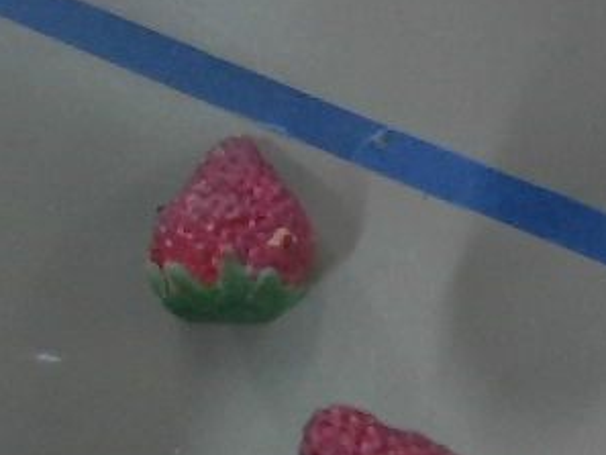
> what is distance of the spot at pixel [439, 192] to the camera
1. 286 millimeters 2. 423 millimeters 3. 193 millimeters 4. 627 millimeters
3.
> How much distance separates the camera from the spot at pixel [47, 9]?
1. 101 millimeters 2. 198 millimeters
2.
> Depth to the spot at pixel [547, 198], please.
1. 52 millimeters 2. 360 millimeters 3. 189 millimeters 4. 99 millimeters
3.
> Find the depth of the spot at pixel [331, 311].
1. 95 millimeters 2. 202 millimeters
2.
> Camera-to-spot at pixel [286, 319] range?
1. 348 millimeters 2. 119 millimeters 3. 204 millimeters
3.
